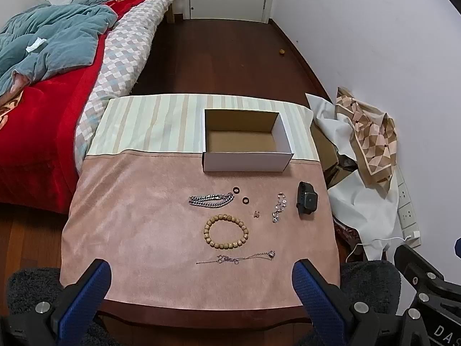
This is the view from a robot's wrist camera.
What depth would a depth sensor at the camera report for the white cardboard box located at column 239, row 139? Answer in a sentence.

The depth is 50.8 cm.

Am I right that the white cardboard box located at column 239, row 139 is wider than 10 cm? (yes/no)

Yes

